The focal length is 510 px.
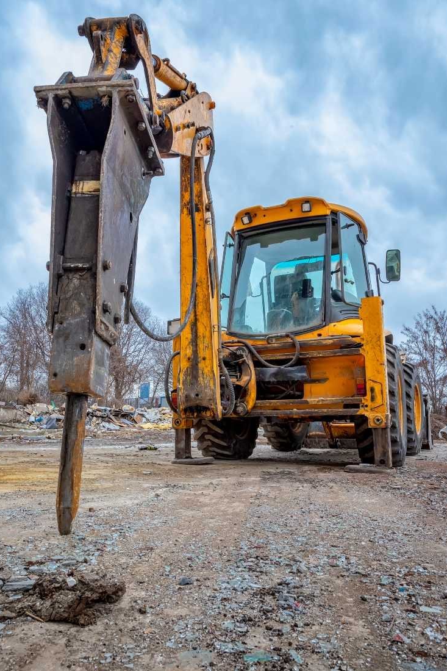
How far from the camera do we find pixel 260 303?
722 cm

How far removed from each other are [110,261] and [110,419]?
17.8 metres

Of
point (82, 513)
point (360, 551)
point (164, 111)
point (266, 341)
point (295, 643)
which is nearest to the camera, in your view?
point (295, 643)

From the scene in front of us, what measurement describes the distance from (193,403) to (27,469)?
210 centimetres

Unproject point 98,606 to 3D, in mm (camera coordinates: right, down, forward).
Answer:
(-416, 900, 1715)

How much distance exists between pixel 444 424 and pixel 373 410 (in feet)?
65.3

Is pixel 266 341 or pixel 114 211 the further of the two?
pixel 266 341

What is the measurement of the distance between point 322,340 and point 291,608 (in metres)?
4.69

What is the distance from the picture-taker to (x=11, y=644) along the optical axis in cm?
147

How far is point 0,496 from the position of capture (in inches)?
150

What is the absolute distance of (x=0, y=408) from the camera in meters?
21.5

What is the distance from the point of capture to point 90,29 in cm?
275

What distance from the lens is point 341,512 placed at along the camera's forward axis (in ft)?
10.9

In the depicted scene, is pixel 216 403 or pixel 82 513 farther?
pixel 216 403

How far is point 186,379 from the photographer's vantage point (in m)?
5.74

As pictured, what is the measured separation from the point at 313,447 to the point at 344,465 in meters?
4.25

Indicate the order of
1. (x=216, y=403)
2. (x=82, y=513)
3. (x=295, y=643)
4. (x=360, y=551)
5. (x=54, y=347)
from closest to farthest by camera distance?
(x=295, y=643) < (x=54, y=347) < (x=360, y=551) < (x=82, y=513) < (x=216, y=403)

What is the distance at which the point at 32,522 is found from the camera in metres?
2.83

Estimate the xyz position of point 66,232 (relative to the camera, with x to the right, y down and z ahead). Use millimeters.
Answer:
(-663, -435, 2186)

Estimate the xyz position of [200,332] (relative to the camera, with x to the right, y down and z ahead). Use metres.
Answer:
(-0.25, -0.03, 5.75)

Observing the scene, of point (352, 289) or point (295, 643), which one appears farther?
point (352, 289)

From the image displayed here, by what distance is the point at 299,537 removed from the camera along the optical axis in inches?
105

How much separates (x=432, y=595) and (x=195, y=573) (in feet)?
2.97
